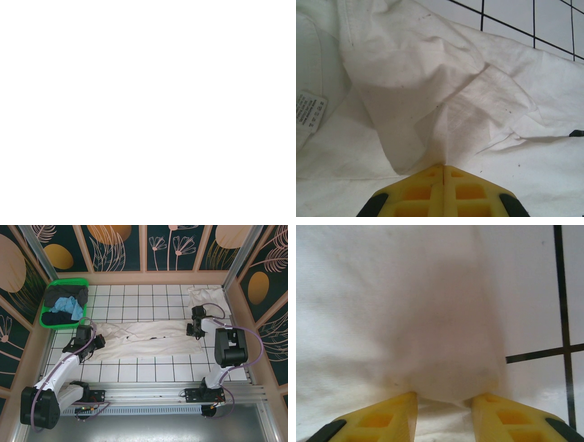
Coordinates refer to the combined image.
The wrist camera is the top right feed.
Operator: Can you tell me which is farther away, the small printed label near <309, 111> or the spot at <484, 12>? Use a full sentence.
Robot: Seen from the camera, of the small printed label near <309, 111> and the spot at <484, 12> the further one is the spot at <484, 12>.
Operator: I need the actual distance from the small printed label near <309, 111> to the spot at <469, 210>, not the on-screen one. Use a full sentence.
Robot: The small printed label near <309, 111> and the spot at <469, 210> sit about 15.1 cm from each other.
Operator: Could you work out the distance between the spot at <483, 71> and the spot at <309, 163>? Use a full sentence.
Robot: Going straight from the spot at <483, 71> to the spot at <309, 163> covers 19.9 cm.
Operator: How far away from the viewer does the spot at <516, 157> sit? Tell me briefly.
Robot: The spot at <516, 157> is at a depth of 22.2 cm.
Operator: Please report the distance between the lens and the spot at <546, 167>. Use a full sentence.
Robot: Along the camera's viewing axis, the spot at <546, 167> is 24.4 cm out.
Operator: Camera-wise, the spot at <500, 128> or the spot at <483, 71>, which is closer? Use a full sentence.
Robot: Checking the spot at <500, 128> against the spot at <483, 71>, the one with less depth is the spot at <500, 128>.
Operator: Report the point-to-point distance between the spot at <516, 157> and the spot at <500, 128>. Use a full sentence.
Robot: distance from the spot at <516, 157> to the spot at <500, 128> is roughly 6.1 cm
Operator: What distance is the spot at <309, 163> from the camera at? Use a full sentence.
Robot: The picture puts the spot at <309, 163> at a depth of 14.3 cm.
